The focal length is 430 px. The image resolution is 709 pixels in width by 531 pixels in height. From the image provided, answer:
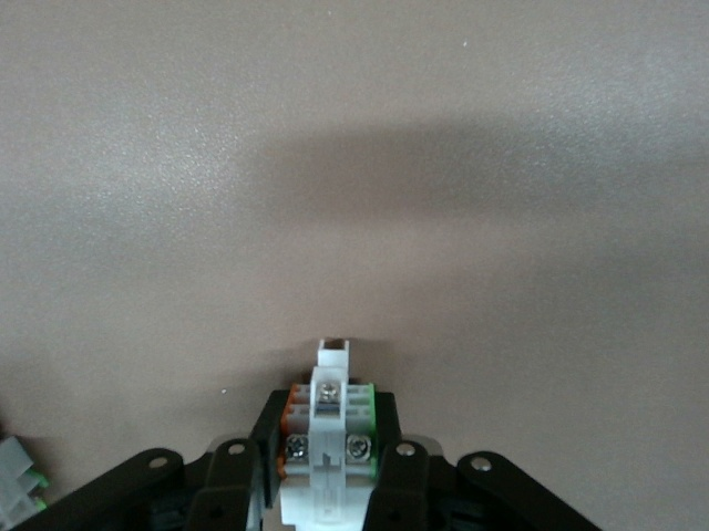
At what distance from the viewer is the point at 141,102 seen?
13.9cm

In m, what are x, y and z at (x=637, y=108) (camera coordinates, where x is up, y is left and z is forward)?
(0.054, -0.094, 0.143)

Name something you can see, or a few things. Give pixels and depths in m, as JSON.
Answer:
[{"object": "small white-grey red button", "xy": [329, 431], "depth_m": 0.128}]

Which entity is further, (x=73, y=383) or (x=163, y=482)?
(x=73, y=383)

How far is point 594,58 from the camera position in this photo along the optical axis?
0.456ft

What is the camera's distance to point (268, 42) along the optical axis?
0.14 metres

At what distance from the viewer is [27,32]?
0.438 feet

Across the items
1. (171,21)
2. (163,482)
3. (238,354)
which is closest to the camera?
(163,482)

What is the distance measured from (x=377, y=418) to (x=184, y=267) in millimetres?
85

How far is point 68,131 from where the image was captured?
140 mm

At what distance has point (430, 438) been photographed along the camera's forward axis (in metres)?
0.16

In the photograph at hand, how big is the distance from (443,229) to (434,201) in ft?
0.03

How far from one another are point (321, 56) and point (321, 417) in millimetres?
113

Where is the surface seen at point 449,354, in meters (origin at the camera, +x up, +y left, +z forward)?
(-0.032, -0.034, 0.162)

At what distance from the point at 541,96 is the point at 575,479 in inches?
5.96

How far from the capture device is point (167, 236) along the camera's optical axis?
0.489 feet

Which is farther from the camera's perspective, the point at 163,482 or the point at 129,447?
the point at 129,447

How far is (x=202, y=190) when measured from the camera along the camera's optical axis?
14.6 cm
